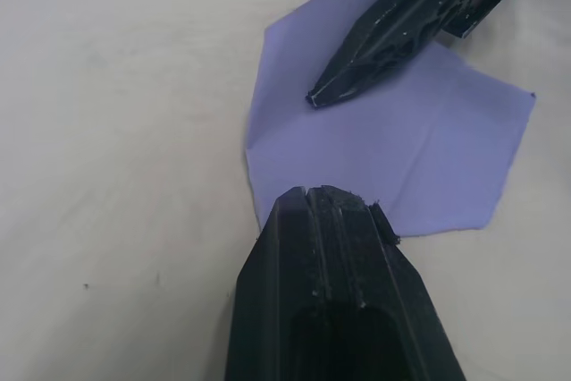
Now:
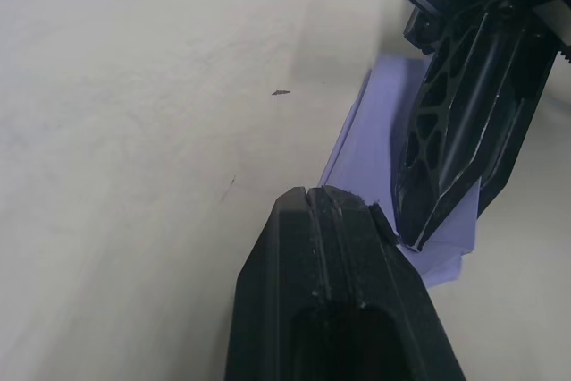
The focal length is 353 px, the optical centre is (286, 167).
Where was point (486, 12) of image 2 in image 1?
moved
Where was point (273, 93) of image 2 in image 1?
moved
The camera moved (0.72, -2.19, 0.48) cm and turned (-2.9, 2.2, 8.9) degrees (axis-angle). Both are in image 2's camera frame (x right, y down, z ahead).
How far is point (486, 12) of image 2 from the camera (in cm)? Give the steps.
Match in image 1: it moved, so can't triangulate
Estimated depth ≈ 9.6 cm
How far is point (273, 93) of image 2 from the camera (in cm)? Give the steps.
Match in image 1: it moved, so can't triangulate
Estimated depth ≈ 14.6 cm
